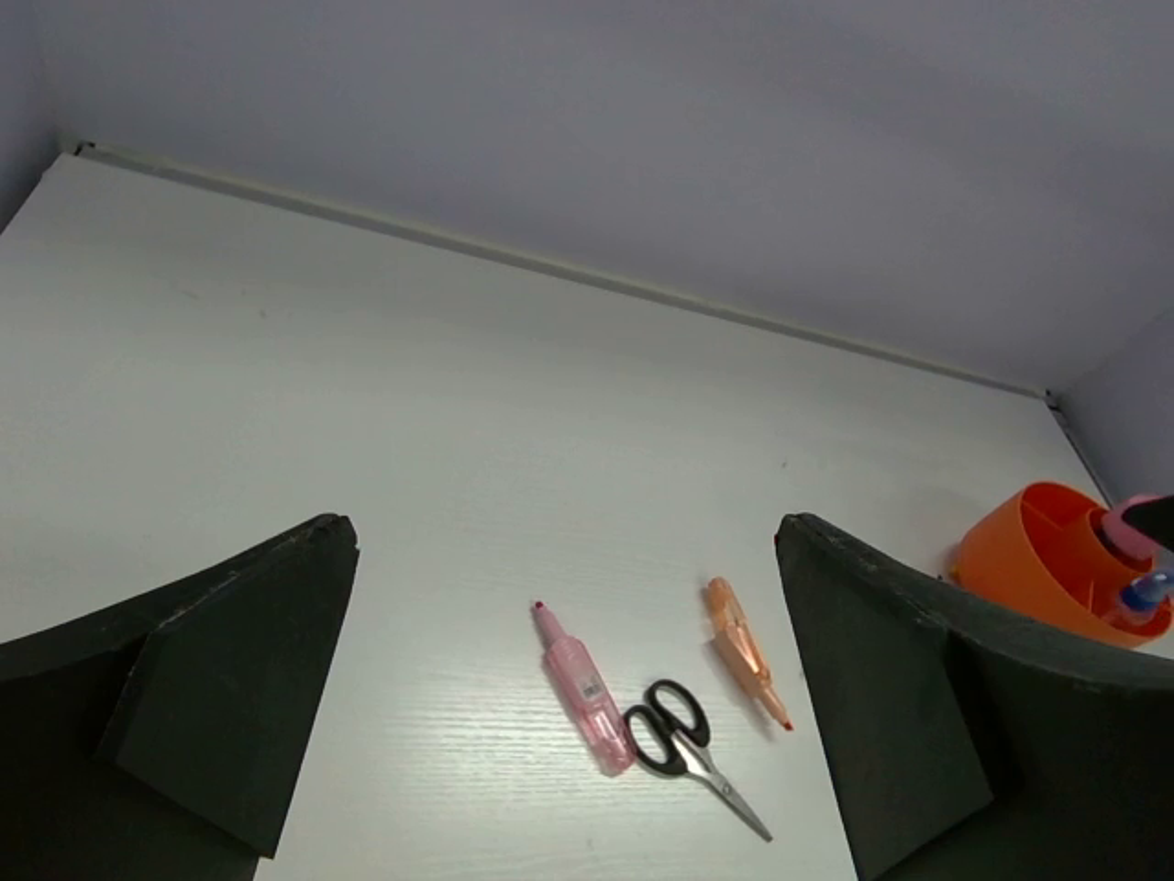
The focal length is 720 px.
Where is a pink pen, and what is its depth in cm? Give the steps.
Pixel: (584, 692)
Edges: (537, 602), (624, 770)
Span in the image = √((624 − 537)² + (770 − 602)²) = 189 px
Actual span ≈ 11.7 cm
Depth = focal length × actual span / span in the image = 720 × 11.7 / 189 = 44.6 cm
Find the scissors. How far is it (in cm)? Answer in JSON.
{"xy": [683, 742], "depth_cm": 46.2}
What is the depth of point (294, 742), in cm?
12.2
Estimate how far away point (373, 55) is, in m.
0.589
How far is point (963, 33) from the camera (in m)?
0.603
